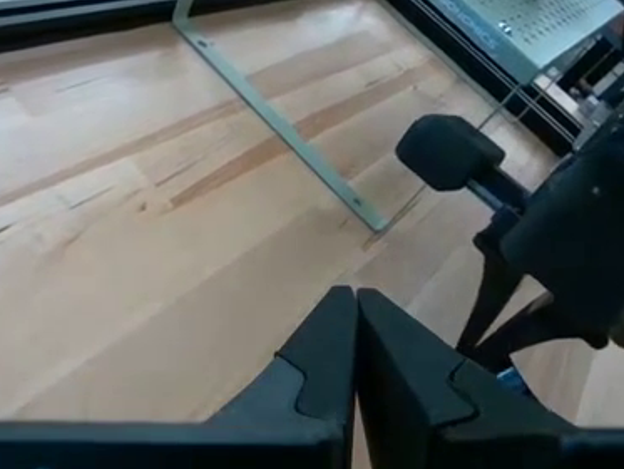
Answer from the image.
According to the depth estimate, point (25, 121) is 29.3 centimeters from the camera.
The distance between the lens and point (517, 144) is 56.9 centimeters.
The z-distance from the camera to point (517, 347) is 25.5 centimeters.
